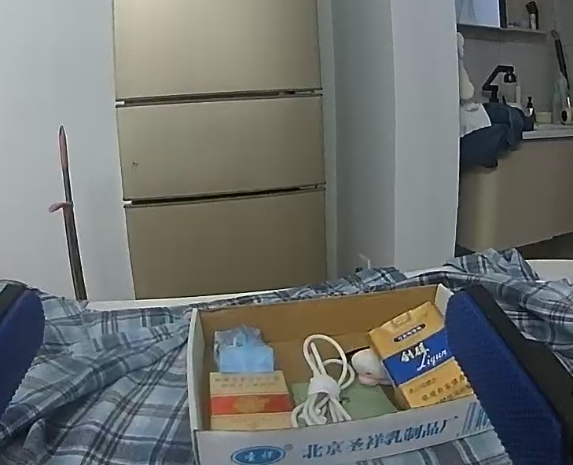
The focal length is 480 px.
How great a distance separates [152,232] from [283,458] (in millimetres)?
981

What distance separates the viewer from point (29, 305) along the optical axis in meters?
0.102

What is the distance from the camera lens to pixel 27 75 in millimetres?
1423

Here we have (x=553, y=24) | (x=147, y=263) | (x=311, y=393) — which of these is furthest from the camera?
(x=553, y=24)

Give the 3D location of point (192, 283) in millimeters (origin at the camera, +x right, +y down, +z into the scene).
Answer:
(-243, 138, 1248)

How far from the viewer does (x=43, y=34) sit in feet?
4.595

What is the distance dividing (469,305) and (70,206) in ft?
4.418

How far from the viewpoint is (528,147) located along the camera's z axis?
149.8 cm

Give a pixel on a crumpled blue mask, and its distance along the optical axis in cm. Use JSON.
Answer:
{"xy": [242, 348], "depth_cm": 36.9}

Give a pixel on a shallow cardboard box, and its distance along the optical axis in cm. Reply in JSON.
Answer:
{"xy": [325, 446], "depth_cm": 27.7}

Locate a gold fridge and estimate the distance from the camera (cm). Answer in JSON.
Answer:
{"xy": [214, 120], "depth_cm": 115.6}

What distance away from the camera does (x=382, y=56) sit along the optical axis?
4.599 feet

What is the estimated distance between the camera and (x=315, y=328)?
45.5 cm

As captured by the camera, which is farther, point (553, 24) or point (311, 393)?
point (553, 24)

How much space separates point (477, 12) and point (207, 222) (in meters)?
1.633

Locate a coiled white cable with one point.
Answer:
(325, 383)

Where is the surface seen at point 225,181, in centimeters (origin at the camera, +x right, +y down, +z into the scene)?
(-15.4, -12.8, 120.3)

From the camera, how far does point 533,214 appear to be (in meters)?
1.605

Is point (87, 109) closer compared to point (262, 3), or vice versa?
point (262, 3)

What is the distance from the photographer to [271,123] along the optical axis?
119.8 cm

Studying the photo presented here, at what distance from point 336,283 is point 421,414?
32.3cm
